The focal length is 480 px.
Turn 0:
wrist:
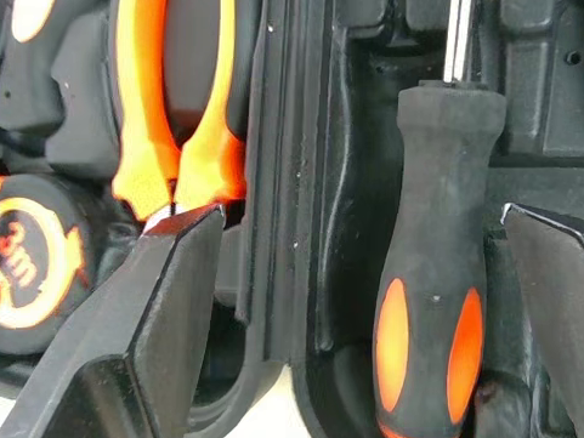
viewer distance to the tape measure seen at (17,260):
15.8 centimeters
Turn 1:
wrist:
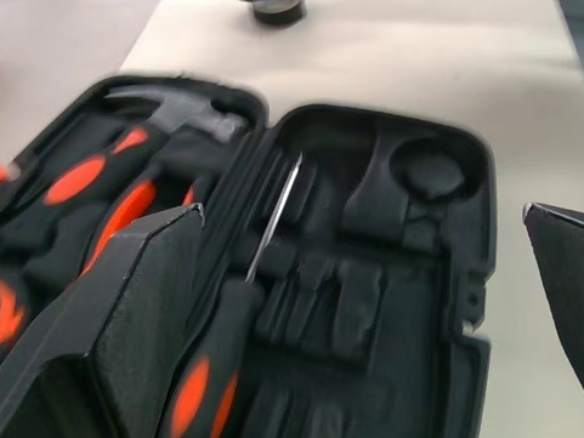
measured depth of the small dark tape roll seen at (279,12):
41.9 centimeters
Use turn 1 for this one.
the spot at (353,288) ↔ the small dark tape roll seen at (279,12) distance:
28.8 centimeters
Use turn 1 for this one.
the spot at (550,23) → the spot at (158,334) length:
44.9 centimeters
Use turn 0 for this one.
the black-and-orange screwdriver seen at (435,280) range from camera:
9.7 centimeters
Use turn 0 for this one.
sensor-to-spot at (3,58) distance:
17.3 centimeters
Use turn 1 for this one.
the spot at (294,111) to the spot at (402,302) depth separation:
7.4 centimeters
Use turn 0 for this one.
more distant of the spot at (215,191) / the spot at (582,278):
The spot at (215,191)
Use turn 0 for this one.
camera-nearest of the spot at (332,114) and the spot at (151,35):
The spot at (332,114)
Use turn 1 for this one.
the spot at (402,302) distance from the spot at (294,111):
14.6 centimeters
